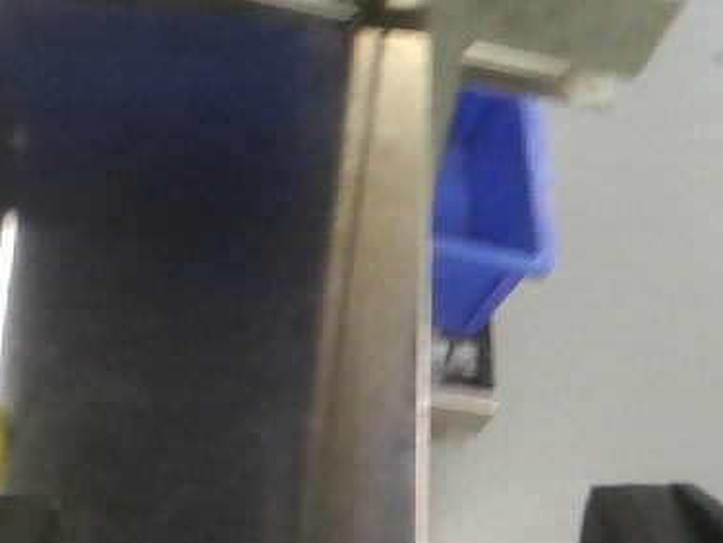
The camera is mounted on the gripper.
1. Please tell me the depth of the grey floor at pixel x=708, y=248 as seen from the camera.
[a] 13 inches [b] 57 inches [c] 6 inches [d] 27 inches
b
2. Is the surface at x=285, y=248 or the surface at x=184, y=484 the nearer one?
[a] the surface at x=285, y=248 [b] the surface at x=184, y=484
b
3. Which one is closer to the lens, the surface at x=190, y=377 or the surface at x=495, y=420, in this image?
[a] the surface at x=495, y=420 [b] the surface at x=190, y=377
b
